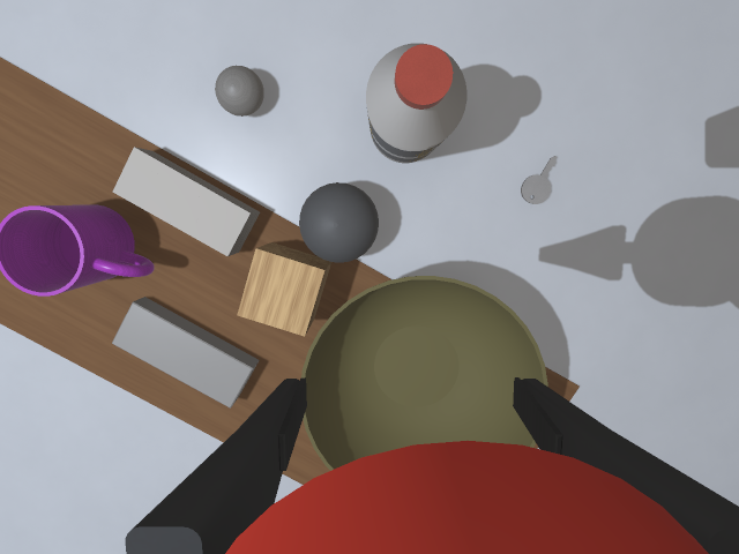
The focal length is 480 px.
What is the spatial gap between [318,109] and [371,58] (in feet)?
0.206

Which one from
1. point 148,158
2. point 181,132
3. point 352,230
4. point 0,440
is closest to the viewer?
point 352,230

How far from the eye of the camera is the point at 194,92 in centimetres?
42.5

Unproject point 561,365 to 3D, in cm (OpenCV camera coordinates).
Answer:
(18.2, 8.4, 45.7)

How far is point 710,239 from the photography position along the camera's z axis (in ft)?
1.429

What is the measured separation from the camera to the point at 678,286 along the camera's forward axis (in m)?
0.443

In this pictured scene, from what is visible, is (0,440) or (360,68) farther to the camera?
(0,440)

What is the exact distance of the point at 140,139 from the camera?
43.1cm

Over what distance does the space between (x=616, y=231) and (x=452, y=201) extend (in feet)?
0.495

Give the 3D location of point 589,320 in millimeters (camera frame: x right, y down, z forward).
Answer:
(205, 40, 450)

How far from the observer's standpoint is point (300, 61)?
0.419m

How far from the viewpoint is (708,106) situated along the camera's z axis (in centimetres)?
41.8

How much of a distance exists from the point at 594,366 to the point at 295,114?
361 mm

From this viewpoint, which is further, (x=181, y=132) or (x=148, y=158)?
(x=181, y=132)

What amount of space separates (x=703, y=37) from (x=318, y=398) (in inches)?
17.69

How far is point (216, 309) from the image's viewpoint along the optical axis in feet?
1.491

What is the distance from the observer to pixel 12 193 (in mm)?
441
